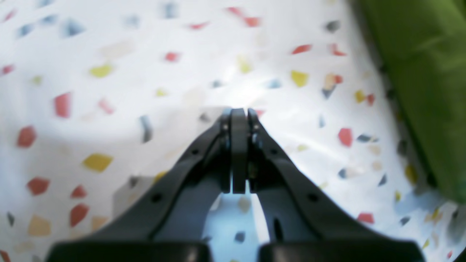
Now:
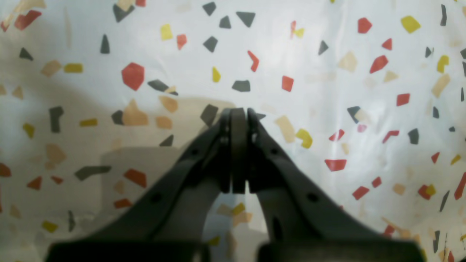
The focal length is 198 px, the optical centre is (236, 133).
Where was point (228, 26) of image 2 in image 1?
out of view
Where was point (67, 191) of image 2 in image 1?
out of view
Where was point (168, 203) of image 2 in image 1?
on the gripper
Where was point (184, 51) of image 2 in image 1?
out of view
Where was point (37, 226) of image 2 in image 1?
out of view
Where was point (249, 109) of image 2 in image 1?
moved
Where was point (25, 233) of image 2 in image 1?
out of view
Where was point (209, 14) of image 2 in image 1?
out of view
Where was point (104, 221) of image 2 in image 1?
out of view
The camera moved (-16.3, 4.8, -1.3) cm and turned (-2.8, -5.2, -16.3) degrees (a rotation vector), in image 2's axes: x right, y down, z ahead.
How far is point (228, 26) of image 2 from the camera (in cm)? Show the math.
In image 1: out of view, so can't triangulate
Estimated depth ≈ 11.0 cm
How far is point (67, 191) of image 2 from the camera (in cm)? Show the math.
In image 1: out of view, so can't triangulate
Estimated depth ≈ 11.6 cm
